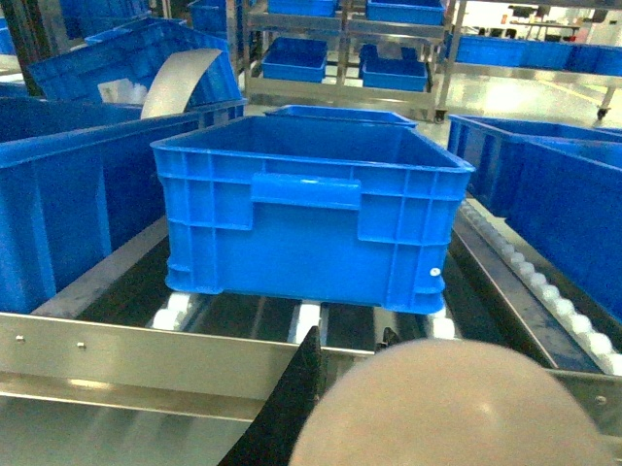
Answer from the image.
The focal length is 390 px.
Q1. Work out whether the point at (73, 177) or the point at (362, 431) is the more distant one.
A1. The point at (73, 177), by depth.

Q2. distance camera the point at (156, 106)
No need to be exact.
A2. Depth: 68 cm.

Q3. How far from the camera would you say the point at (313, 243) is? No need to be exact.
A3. 39 cm, roughly.

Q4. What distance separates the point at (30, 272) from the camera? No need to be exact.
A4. Estimated at 35 cm.

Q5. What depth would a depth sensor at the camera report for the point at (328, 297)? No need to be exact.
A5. I'd say 42 cm.

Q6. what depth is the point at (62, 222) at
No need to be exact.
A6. About 38 cm.

